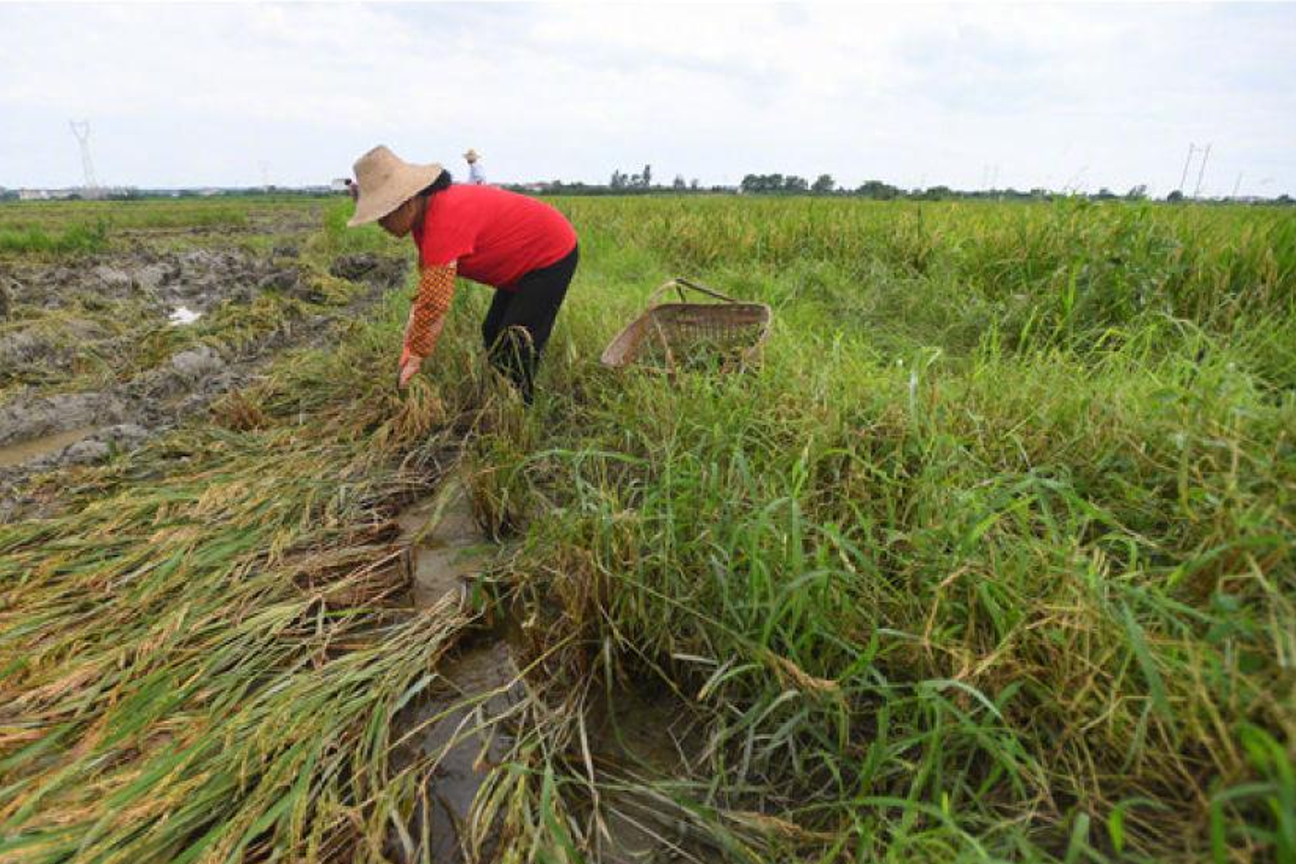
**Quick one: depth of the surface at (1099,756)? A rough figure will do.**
Approx. 1.33 meters

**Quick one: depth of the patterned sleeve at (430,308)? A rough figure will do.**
Approx. 2.57 meters

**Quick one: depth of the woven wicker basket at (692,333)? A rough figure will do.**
Approx. 2.82 meters

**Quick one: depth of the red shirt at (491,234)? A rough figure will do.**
Approx. 2.77 meters

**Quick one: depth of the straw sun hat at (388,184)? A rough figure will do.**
Approx. 2.53 meters

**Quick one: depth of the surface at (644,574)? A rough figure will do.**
Approx. 1.70 meters

